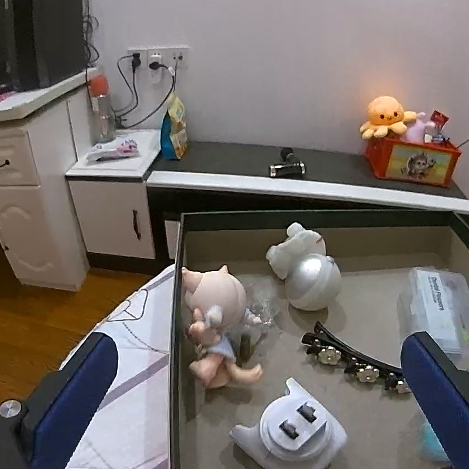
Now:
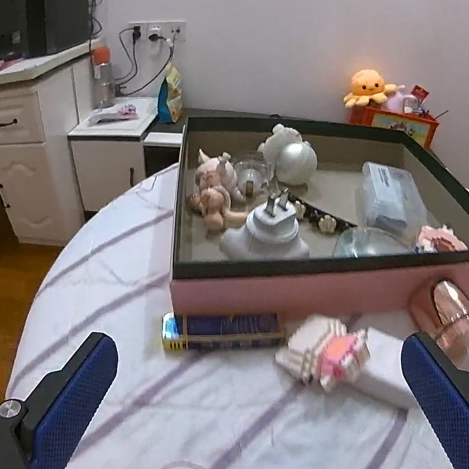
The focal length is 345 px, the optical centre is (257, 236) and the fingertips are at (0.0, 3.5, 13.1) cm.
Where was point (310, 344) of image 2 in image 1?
out of view
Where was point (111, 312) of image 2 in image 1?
out of view
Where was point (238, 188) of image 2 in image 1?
[245, 324]
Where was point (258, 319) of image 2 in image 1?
out of view
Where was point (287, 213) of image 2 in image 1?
[313, 428]
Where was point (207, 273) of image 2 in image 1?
out of view
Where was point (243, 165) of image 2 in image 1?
[250, 282]
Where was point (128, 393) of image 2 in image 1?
out of view
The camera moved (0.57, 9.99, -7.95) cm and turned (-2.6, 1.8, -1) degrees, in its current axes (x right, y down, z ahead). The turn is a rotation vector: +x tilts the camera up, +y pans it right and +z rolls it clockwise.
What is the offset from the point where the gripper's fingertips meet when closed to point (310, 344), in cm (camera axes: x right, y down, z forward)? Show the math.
Same point in image 1: out of view, so can't triangulate
Depth by eye: about 19.4 cm
Right of the camera: about 3.1 cm
Down from the camera: about 6.3 cm
From the fingertips = (right, down, depth) - fingertips = (3.1, 6.3, 19.4) - (0.0, 3.5, 13.1) = (3.1, 2.8, 6.3) cm
Between the fingers? no
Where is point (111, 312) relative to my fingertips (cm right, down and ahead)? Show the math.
Same point in image 1: out of view, so can't triangulate
Depth by eye: about 22.2 cm
Right of the camera: about -10.2 cm
Down from the camera: about 5.3 cm
From the fingertips = (right, down, depth) - fingertips = (-10.2, 5.3, 22.2) - (0.0, 3.5, 13.1) = (-10.2, 1.8, 9.1) cm
Between the fingers? no
